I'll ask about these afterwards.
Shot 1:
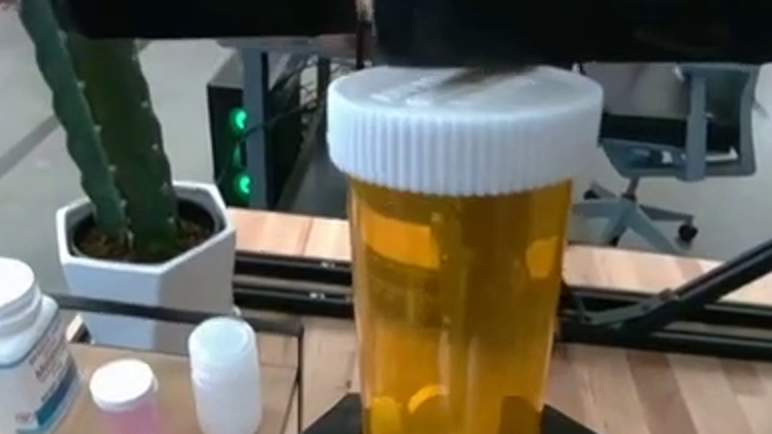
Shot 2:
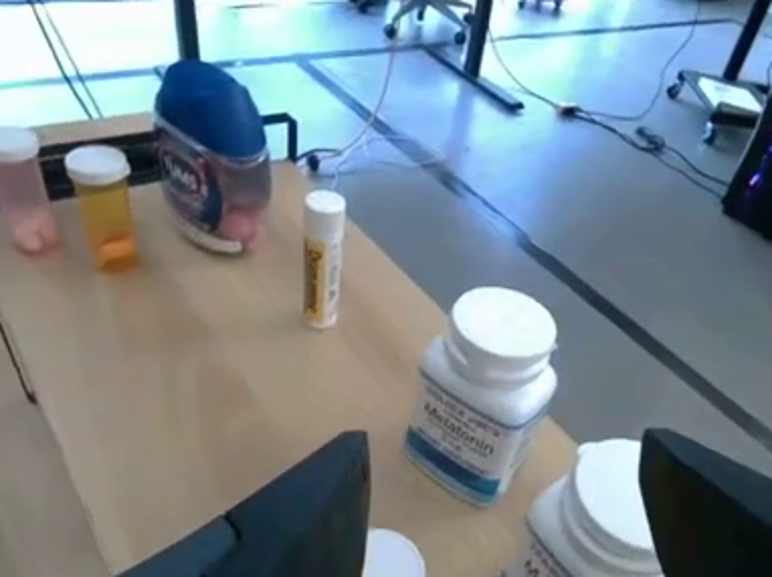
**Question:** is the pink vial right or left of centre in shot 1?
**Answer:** Left.

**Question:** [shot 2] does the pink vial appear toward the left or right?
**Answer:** Left.

